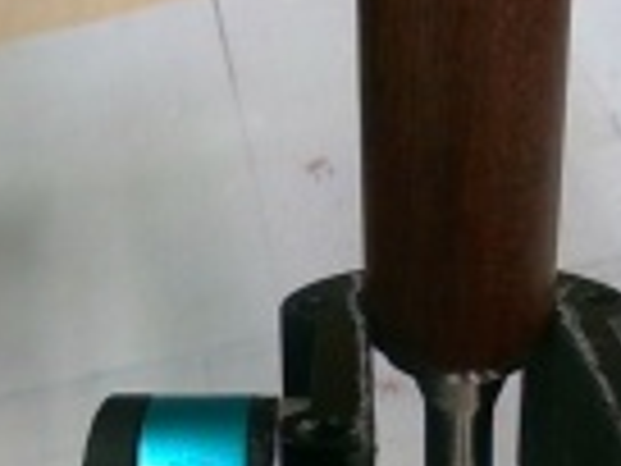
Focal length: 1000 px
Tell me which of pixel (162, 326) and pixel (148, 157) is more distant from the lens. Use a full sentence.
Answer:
Of pixel (162, 326) and pixel (148, 157), the one with the larger depth is pixel (148, 157).
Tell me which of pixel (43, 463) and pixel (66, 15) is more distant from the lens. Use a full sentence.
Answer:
Of pixel (43, 463) and pixel (66, 15), the one with the larger depth is pixel (66, 15).
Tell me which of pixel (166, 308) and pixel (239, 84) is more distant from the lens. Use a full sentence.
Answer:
Of pixel (166, 308) and pixel (239, 84), the one with the larger depth is pixel (239, 84).
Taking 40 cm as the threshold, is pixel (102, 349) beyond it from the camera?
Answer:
no
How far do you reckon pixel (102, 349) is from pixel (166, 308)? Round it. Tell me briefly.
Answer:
Straight-line distance, pixel (102, 349) to pixel (166, 308): 2 cm.
